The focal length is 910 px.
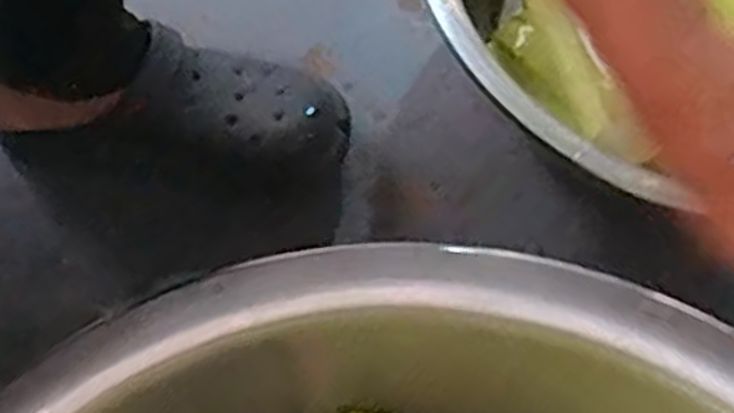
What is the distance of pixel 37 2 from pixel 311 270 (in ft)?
0.798

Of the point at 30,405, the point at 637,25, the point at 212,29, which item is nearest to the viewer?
the point at 637,25

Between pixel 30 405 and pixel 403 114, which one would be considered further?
pixel 403 114

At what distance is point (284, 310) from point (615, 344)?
15.0cm

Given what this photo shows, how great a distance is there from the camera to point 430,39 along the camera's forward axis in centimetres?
67.2

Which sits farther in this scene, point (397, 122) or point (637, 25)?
point (397, 122)

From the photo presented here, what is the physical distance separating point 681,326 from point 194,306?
0.707 ft

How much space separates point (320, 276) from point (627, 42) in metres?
0.160

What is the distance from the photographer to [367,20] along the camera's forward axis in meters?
0.703

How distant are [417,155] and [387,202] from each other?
4.0 cm

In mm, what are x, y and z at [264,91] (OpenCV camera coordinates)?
(-67, -74, 591)

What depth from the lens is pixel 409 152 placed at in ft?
2.087

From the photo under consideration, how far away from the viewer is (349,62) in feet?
2.271

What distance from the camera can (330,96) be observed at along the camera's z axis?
0.595 meters

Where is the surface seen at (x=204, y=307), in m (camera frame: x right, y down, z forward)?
(-0.073, 0.045, 0.397)

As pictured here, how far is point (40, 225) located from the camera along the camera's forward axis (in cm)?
60.5

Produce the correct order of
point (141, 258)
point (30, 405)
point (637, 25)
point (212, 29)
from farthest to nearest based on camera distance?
1. point (212, 29)
2. point (141, 258)
3. point (30, 405)
4. point (637, 25)

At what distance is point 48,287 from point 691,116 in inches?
16.76

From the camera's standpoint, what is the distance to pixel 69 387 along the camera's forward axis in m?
0.390

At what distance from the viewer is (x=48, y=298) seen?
0.590m

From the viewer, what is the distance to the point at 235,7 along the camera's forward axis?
76.0cm

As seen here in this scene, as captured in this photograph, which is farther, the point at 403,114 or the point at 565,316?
the point at 403,114

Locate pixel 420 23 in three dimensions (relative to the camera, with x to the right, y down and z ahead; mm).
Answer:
(39, -134, 684)
